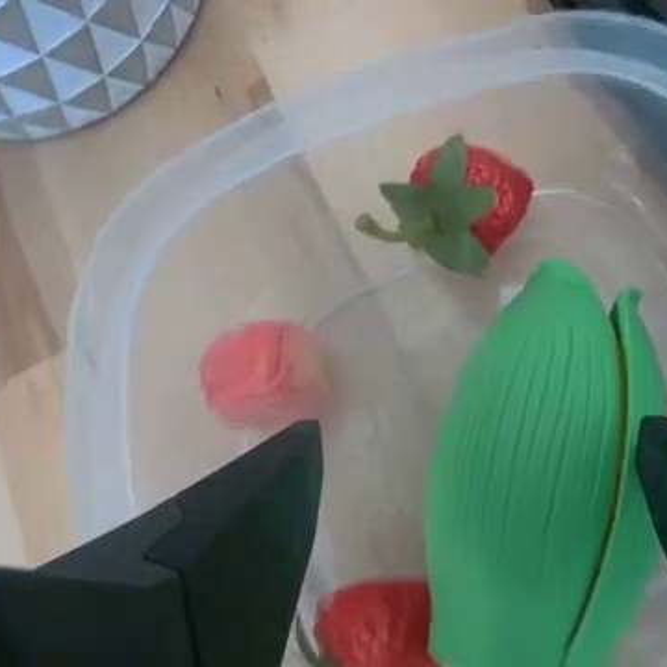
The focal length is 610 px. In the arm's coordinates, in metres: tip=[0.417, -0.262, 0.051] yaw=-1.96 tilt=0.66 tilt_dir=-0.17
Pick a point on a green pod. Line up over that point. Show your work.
Green pod: at (543, 462)
Where the gripper would land: (484, 444)
Gap right in the image ≈ 0.011 m
Gap up in the image ≈ -0.004 m
Image right, in the arm's axes = (cos(yaw), sin(yaw)) = (cos(-1.96), sin(-1.96)) = (-0.379, -0.925)
Image up, in the arm's axes = (-sin(yaw), cos(yaw)) = (0.925, -0.379)
Move = gap right * image right + gap up * image up = 0.011 * (-0.379, -0.925) + (-0.004) * (0.925, -0.379) = (-0.008, -0.009) m
New position = tip + move = (0.417, -0.262) + (-0.008, -0.009) = (0.409, -0.271) m
Distance to move = sqrt((-0.008)^2 + (-0.009)^2) = 0.012 m
Lined up before the move (within 0.02 m)? 0.012 < 0.02, so yes
